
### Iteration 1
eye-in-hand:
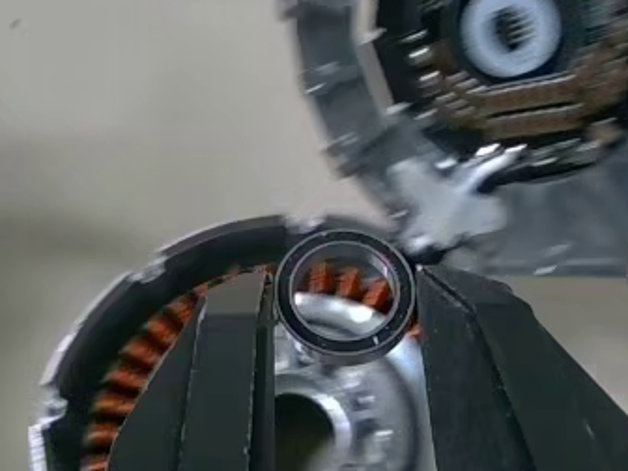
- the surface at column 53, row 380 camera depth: 13.5cm.

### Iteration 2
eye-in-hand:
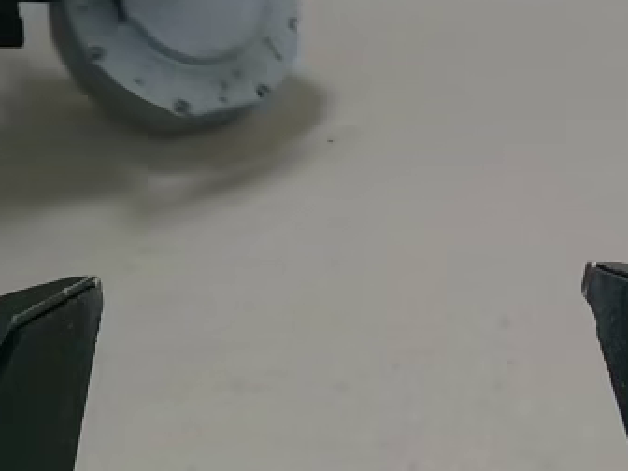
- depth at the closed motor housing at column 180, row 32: 24.0cm.
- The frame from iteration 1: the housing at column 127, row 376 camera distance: 14.2cm.
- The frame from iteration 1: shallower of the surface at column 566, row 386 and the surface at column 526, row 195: The surface at column 566, row 386.
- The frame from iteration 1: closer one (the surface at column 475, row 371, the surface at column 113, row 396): The surface at column 475, row 371.
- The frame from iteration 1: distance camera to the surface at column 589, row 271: 13.0cm.
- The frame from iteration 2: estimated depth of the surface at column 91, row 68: 22.8cm.
